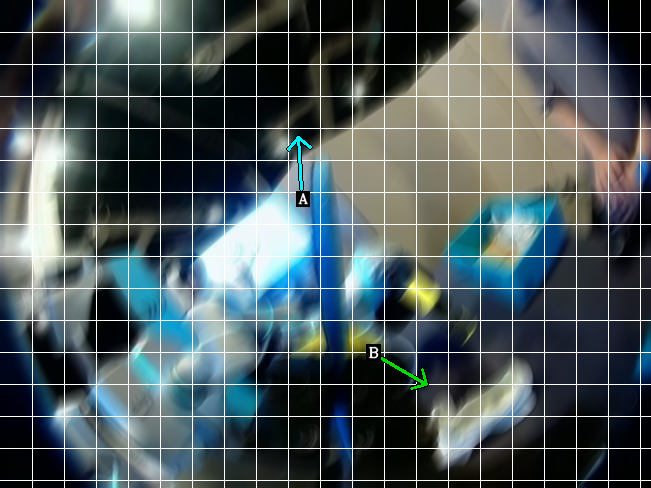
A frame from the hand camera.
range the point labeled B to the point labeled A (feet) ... 18.2
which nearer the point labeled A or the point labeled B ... point labeled B
